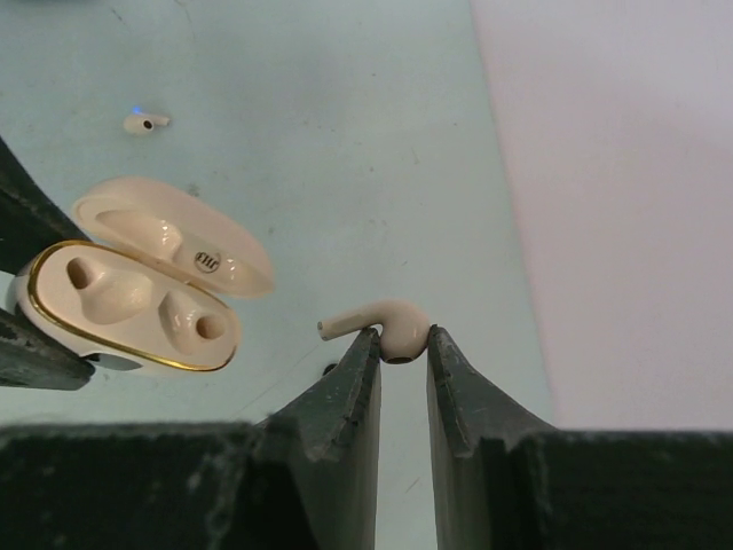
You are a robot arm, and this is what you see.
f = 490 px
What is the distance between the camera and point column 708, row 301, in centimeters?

It's about 54.1 centimeters away.

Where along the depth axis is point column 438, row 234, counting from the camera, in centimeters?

It's 56.9 centimeters away.

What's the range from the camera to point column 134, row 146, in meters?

Depth: 0.347 meters.

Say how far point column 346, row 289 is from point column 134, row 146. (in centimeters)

Just about 21.3 centimeters.

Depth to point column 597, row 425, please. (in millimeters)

It's 712 millimeters away.

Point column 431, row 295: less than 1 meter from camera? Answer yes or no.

Yes

